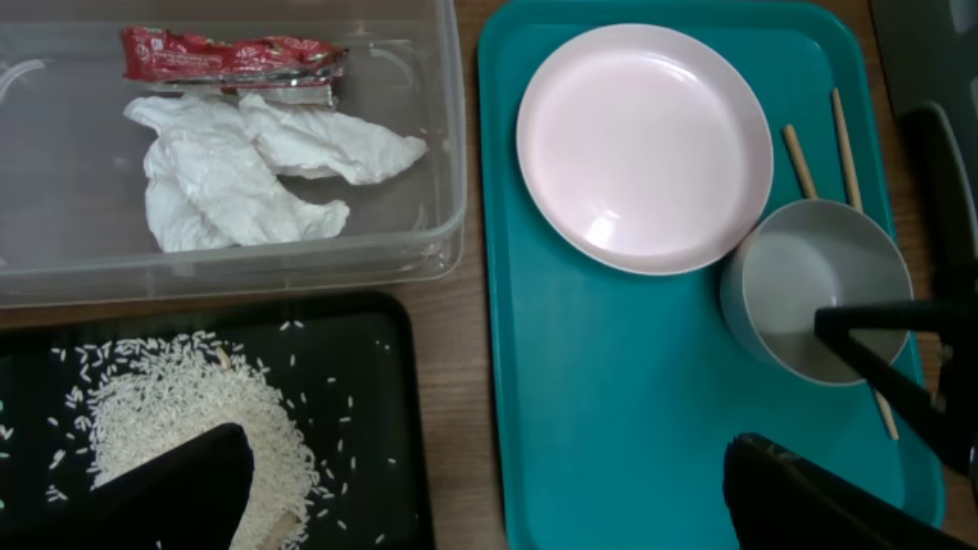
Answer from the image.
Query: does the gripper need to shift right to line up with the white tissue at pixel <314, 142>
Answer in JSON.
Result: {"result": false}
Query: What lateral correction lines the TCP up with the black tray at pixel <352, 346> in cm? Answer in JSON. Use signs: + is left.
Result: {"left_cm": 9.0}
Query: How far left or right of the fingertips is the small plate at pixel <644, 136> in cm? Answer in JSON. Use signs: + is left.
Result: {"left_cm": -11.5}
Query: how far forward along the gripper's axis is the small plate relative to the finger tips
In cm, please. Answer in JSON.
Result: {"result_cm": 30.8}
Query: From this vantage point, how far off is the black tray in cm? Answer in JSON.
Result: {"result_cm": 32.3}
